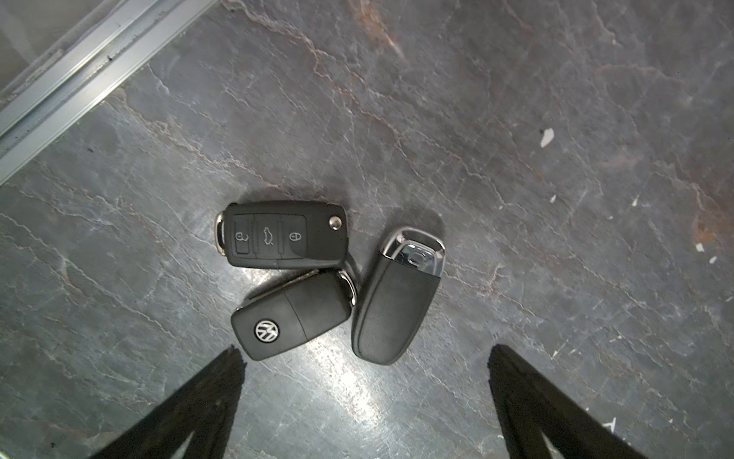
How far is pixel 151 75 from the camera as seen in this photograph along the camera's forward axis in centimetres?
12.9

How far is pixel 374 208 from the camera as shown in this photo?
14.8 cm

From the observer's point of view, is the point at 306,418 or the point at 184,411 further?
the point at 306,418

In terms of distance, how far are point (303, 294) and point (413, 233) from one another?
67 millimetres

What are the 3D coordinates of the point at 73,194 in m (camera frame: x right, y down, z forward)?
(-0.156, -0.013, 0.137)

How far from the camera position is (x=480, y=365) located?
17.1cm

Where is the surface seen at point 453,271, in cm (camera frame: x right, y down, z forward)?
(5.4, 2.9, 15.8)

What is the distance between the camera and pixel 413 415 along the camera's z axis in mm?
175

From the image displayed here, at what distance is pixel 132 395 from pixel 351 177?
186mm

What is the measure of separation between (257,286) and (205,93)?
3.99 inches

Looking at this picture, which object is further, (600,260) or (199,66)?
(600,260)

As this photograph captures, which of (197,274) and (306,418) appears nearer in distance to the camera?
(197,274)

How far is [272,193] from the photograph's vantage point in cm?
14.3

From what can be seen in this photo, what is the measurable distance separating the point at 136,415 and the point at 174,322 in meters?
0.067

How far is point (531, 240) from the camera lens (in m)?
0.158

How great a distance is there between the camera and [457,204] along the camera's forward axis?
15.1 centimetres

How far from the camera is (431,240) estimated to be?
14.3 centimetres
